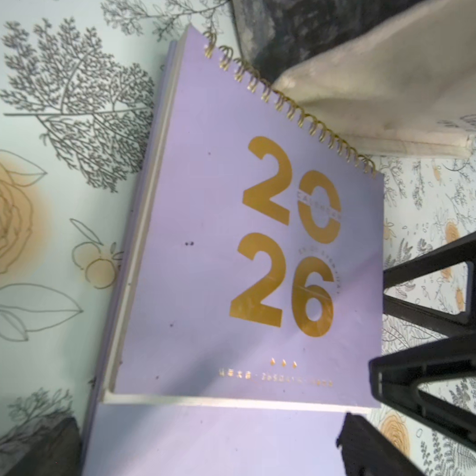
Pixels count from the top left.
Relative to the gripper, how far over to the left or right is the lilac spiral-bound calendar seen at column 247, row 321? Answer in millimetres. Right: 16 millimetres.
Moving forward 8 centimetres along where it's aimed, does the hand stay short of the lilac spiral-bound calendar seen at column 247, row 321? No.
